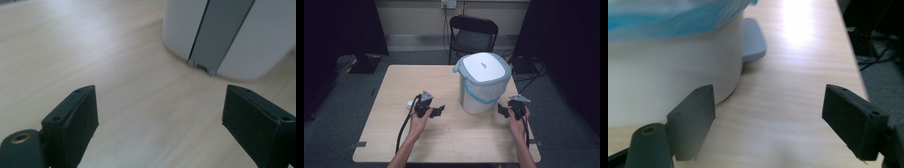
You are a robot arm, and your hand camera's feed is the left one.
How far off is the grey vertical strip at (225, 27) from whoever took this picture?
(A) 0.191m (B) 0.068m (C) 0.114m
(A) 0.191m
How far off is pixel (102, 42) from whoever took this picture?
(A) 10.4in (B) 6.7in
(A) 10.4in
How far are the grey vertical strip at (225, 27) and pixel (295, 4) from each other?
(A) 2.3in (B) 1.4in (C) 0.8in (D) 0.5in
(A) 2.3in
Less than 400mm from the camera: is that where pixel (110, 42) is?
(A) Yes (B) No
(A) Yes
